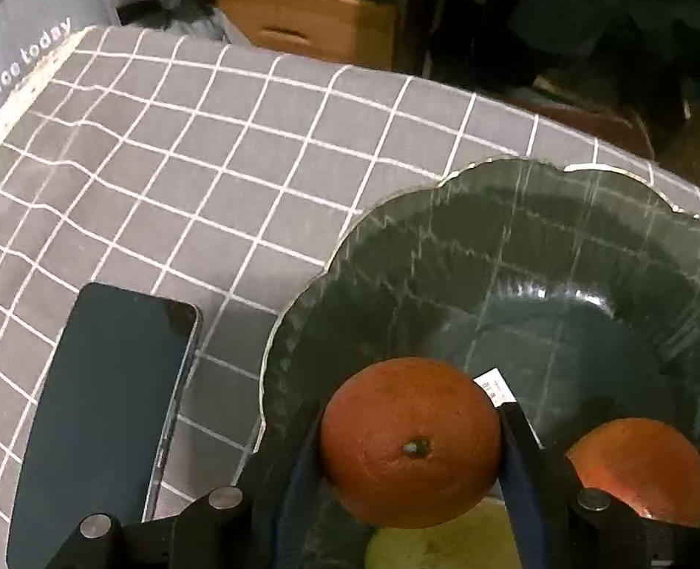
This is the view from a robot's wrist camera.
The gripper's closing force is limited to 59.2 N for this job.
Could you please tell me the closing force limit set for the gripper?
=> The closing force limit is 59.2 N.
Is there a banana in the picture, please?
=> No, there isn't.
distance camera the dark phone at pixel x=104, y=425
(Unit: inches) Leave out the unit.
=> 7.2
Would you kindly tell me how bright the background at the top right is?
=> The background at the top right is quite dark.
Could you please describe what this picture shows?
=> A gripper holds an orange fruit above a scalloped, see-through bowl containing more fruit, beside a dark phone on a grey cloth with white grid lines.
